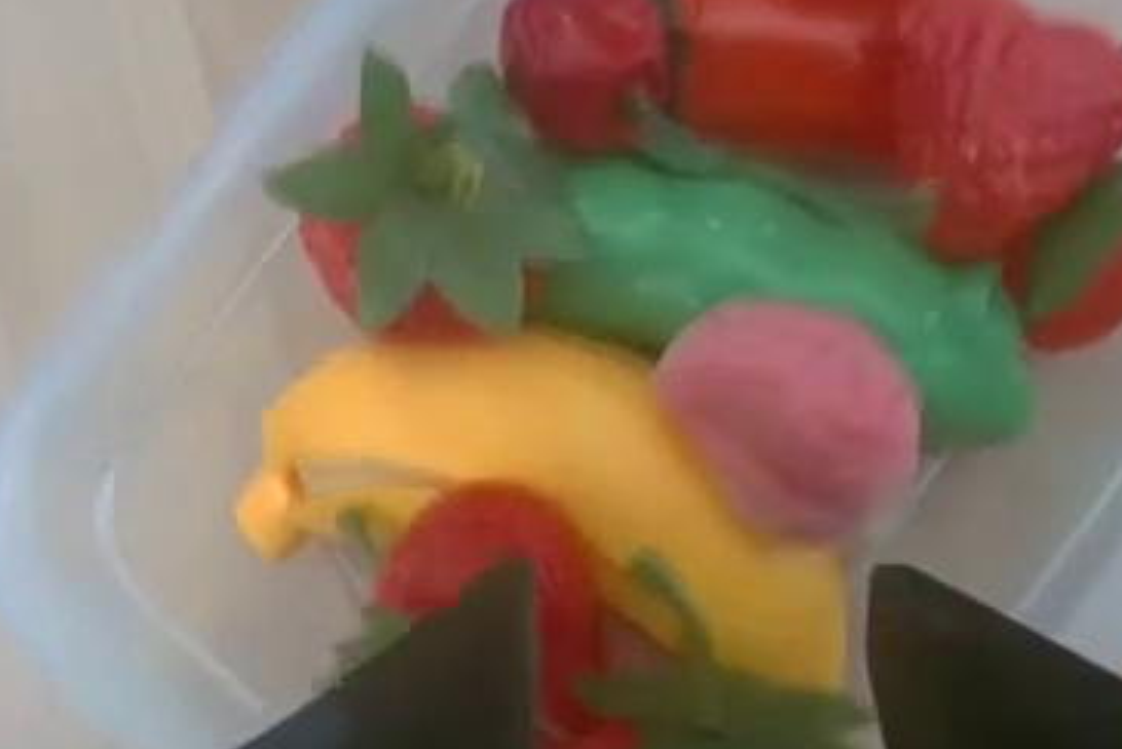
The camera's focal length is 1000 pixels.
Question: Is the width of the produce larger than 1 centimeter? Answer in JSON.
Answer: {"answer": true}

Question: How far should the yellow banana located at [544, 488] move left/right, up/down and forward/back, in the camera's frame, to reach where the produce located at [682, 380] is? Answer in centimeters. Positive means right and down and forward. Answer in JSON.
Answer: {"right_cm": 1.8, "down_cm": -1.4, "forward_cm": -0.5}

